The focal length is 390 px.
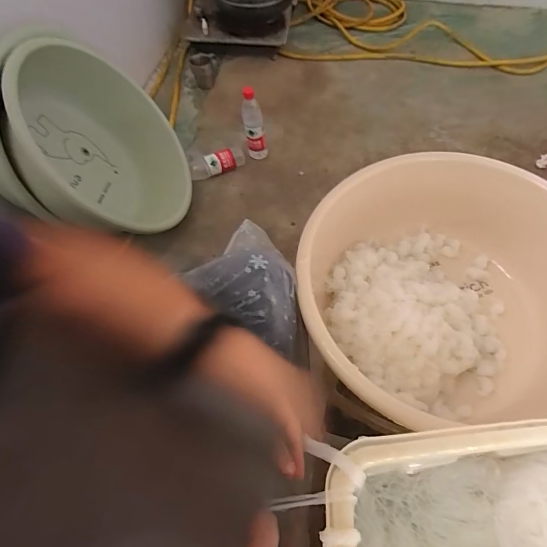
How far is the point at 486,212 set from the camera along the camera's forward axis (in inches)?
25.77

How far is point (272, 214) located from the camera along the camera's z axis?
3.880 ft

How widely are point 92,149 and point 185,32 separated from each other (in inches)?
31.05

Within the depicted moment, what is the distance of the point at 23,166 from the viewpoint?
85.3 centimetres

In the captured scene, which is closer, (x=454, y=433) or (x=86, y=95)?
(x=454, y=433)

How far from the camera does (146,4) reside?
146.9cm

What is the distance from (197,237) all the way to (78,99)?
1.450 feet

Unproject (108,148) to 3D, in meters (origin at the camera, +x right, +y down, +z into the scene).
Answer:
(-0.442, -0.337, 1.142)

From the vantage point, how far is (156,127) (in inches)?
45.36

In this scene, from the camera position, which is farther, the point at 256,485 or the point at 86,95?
the point at 86,95

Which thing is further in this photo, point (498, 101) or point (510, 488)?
point (498, 101)

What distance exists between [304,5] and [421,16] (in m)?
0.531

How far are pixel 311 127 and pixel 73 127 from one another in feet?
2.428

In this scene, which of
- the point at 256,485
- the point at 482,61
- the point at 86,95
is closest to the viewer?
the point at 256,485

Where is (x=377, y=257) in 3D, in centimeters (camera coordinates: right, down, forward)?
(18.7, -2.7, 67.8)

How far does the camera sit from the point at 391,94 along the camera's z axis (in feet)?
4.873

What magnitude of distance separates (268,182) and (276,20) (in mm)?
721

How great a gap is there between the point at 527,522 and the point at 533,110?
51.40 inches

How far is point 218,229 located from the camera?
3.916 ft

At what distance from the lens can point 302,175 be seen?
4.101 ft

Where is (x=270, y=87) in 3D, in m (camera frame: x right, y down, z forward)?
(-0.003, -0.694, 1.523)

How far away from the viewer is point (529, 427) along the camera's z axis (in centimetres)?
39.1

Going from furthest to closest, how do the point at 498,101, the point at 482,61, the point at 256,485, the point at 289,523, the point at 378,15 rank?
the point at 378,15
the point at 482,61
the point at 498,101
the point at 289,523
the point at 256,485
